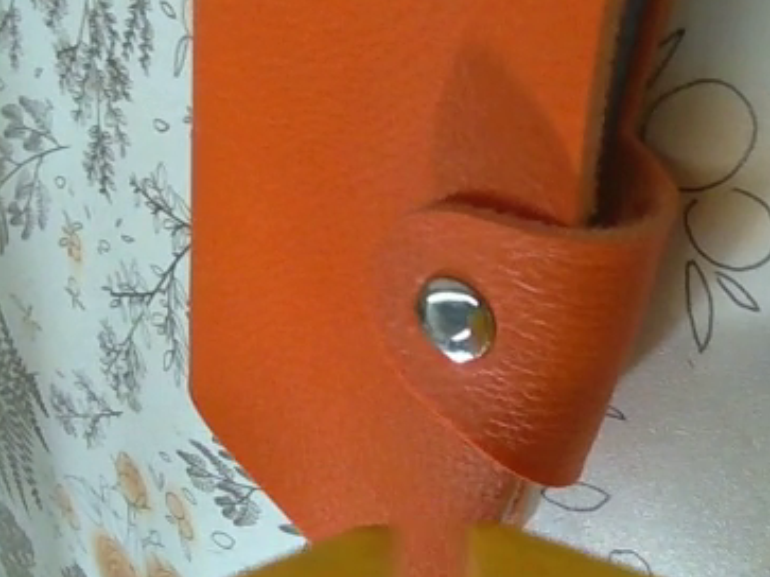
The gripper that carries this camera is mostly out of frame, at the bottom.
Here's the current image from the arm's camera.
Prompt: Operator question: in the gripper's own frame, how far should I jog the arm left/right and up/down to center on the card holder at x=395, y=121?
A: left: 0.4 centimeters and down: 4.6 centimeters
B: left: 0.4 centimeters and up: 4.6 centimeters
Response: B: left: 0.4 centimeters and up: 4.6 centimeters

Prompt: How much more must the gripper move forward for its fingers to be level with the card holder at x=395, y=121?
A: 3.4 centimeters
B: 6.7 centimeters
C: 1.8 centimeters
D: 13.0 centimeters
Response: C: 1.8 centimeters

